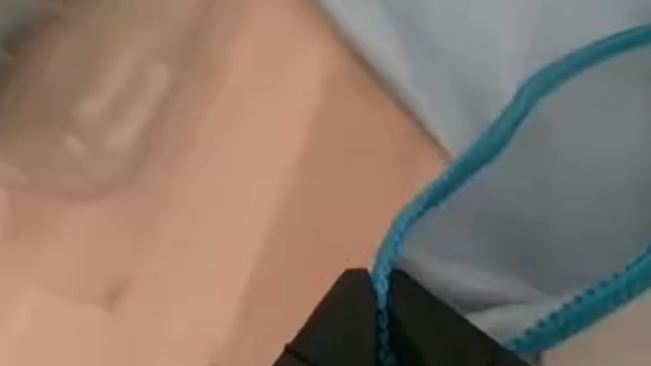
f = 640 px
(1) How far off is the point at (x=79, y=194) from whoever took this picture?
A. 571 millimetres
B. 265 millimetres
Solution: B
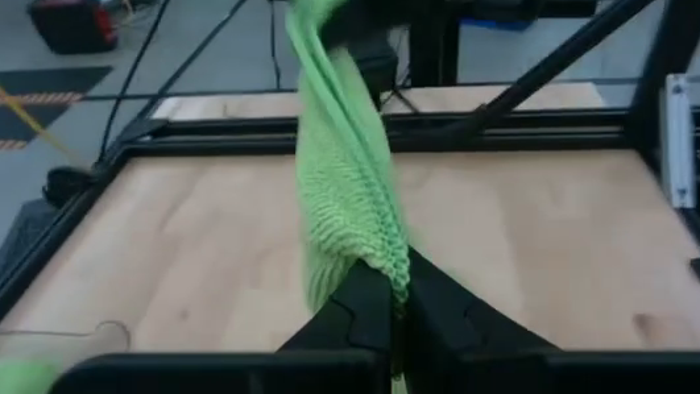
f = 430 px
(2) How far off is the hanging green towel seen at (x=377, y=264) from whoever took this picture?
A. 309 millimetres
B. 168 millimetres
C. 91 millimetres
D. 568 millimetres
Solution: C
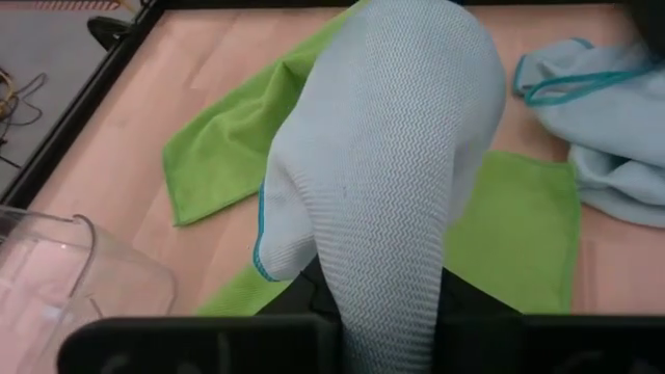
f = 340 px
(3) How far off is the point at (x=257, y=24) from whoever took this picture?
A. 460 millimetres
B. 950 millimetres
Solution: A
